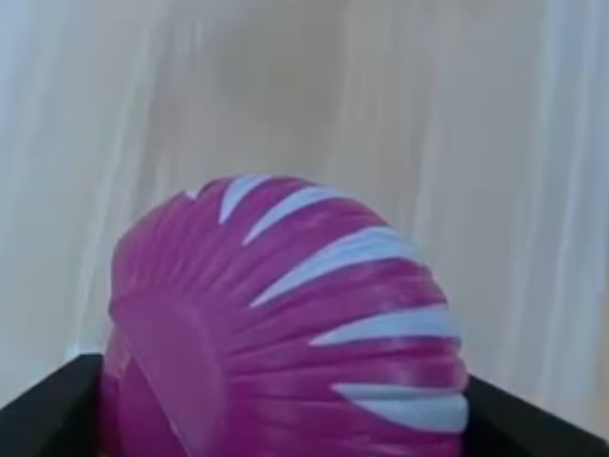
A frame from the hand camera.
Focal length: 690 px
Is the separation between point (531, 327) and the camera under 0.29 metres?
yes
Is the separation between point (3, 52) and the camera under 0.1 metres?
no
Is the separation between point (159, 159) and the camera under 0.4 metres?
yes
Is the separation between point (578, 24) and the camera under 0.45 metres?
yes
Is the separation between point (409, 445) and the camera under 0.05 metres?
no
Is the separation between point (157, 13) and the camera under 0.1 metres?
no
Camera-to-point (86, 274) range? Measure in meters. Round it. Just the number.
0.17
